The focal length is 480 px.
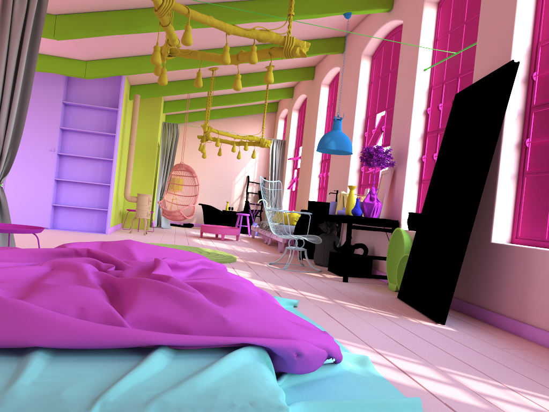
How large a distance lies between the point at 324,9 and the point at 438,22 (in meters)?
1.60

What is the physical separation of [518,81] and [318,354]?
3.41m

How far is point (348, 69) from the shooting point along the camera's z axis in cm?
854

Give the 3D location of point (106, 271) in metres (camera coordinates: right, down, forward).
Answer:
(-0.85, 0.30, 2.40)

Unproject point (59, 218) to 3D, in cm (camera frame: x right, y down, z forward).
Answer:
(-402, 13, 890)

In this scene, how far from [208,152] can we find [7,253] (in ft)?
40.3

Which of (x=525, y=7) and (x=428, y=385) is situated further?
(x=525, y=7)

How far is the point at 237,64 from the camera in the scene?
5.21 metres

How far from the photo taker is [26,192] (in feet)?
28.0

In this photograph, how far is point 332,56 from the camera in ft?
31.4

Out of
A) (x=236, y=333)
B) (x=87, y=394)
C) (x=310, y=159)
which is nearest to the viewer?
(x=87, y=394)

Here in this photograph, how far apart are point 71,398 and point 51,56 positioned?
7.82 meters

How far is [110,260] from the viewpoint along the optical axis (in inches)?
102

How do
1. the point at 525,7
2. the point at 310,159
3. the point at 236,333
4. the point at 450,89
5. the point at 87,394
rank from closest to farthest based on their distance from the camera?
the point at 87,394 → the point at 236,333 → the point at 525,7 → the point at 450,89 → the point at 310,159

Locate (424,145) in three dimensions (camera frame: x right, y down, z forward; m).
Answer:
(1.88, -0.83, 5.96)

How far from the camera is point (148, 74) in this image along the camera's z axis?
9.36 meters

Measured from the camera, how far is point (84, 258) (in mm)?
2510

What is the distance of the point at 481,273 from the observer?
4304mm

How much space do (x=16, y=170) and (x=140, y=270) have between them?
7.37 m

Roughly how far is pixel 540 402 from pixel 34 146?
28.4ft

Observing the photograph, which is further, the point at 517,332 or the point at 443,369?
the point at 517,332

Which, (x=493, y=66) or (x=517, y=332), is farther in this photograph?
(x=493, y=66)

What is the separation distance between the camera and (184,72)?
31.7 feet
